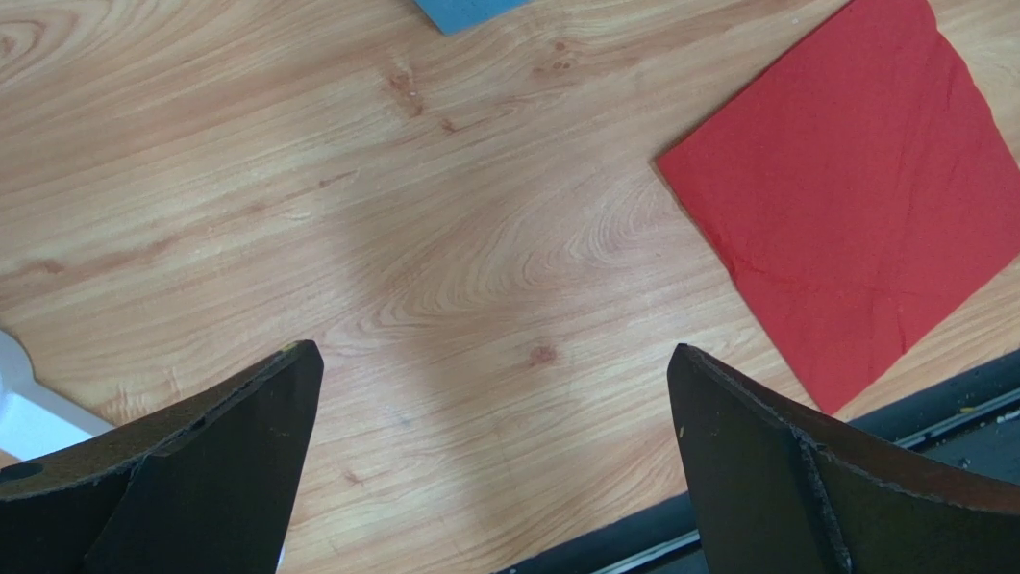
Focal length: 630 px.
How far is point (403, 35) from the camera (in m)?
0.341
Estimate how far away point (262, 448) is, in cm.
11.3
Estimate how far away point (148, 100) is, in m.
0.327
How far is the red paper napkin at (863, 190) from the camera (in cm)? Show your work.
Actual size ≈ 20.0 cm
Opposite edges: (738, 288), (982, 98)
Apparent size = √((982 − 738)² + (288 − 98)²) = 309 px
Depth = focal length × actual size ÷ apparent size = 630 × 20.0 ÷ 309 = 40.8 cm
